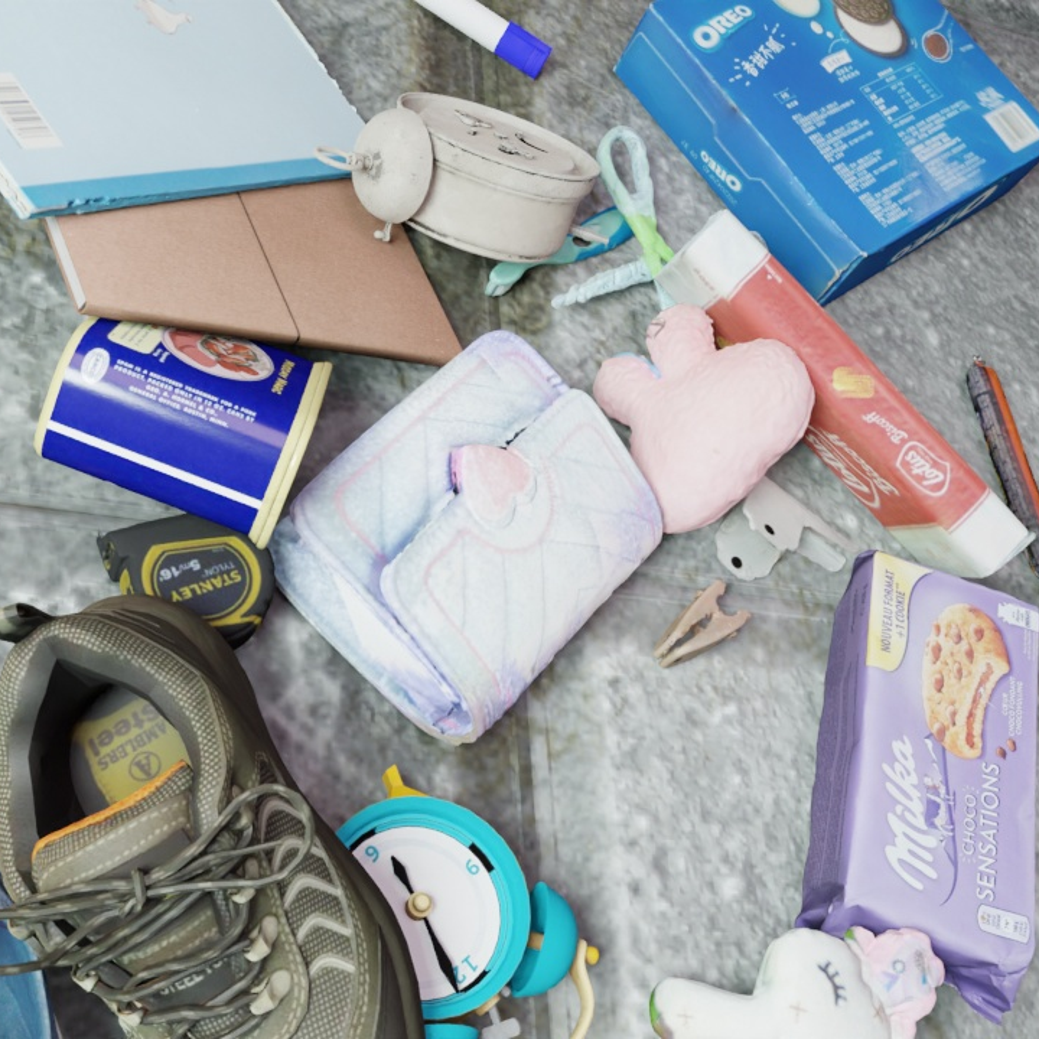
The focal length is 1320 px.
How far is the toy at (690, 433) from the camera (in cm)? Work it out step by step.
Endpoints: (643, 477), (791, 349)
Physical size: about 9.5 cm
Size in pixels = sqrt((791 - 643)^2 + (477 - 349)^2) = 196 px
Distance from the camera = focal length * physical size / size in pixels = 1320 * 9.5 / 196 = 64.0 cm
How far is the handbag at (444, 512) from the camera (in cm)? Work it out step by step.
Endpoints: (598, 405), (345, 660)
Physical size: about 15.7 cm
Size in pixels = sqrt((598 - 345)^2 + (660 - 405)^2) = 359 px
Distance from the camera = focal length * physical size / size in pixels = 1320 * 15.7 / 359 = 57.7 cm
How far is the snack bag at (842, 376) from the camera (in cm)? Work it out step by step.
Endpoints: (689, 239), (995, 572)
Physical size: about 23.1 cm
Size in pixels = sqrt((995 - 689)^2 + (572 - 239)^2) = 452 px
Distance from the camera = focal length * physical size / size in pixels = 1320 * 23.1 / 452 = 67.5 cm
